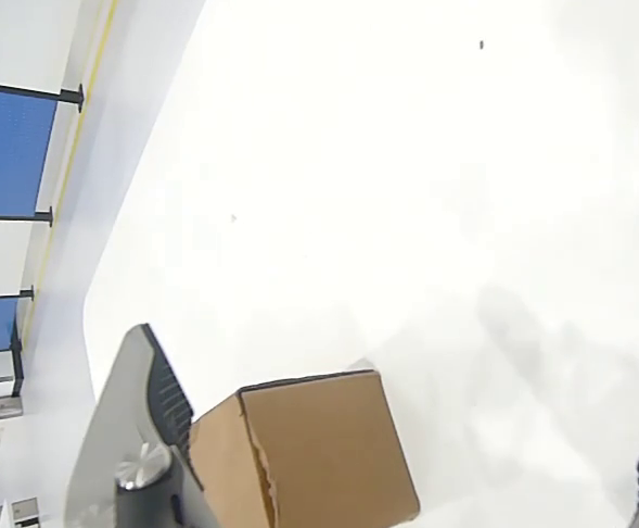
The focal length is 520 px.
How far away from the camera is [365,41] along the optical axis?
0.971ft

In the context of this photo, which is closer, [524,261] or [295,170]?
[524,261]

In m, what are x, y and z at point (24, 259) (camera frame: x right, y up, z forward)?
(-2.535, 0.042, 4.911)

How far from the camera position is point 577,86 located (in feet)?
0.624

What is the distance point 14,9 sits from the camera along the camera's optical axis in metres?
3.272

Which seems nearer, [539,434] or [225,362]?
[539,434]

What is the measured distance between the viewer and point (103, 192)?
3.615 metres

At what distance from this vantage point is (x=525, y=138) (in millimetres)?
210

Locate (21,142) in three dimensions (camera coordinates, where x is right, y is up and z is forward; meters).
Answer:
(-2.096, 0.862, 4.049)

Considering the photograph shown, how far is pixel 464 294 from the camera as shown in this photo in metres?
0.235

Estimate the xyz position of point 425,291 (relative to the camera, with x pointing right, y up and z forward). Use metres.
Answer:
(0.055, -0.013, 0.256)

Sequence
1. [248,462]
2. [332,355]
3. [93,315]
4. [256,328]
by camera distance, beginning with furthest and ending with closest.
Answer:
[93,315] → [256,328] → [332,355] → [248,462]

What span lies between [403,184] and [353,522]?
167mm

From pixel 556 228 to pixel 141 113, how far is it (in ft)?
9.966

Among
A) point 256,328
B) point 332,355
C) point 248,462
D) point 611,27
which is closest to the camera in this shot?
point 611,27

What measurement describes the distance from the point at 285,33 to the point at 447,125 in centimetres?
17.0

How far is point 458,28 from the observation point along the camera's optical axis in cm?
24.0

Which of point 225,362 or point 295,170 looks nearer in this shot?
point 295,170

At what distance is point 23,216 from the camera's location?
4.574 m

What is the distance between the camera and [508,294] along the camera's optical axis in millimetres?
215

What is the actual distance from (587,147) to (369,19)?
0.514 ft

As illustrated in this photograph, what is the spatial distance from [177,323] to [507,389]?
1.277ft

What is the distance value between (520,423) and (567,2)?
0.170 m
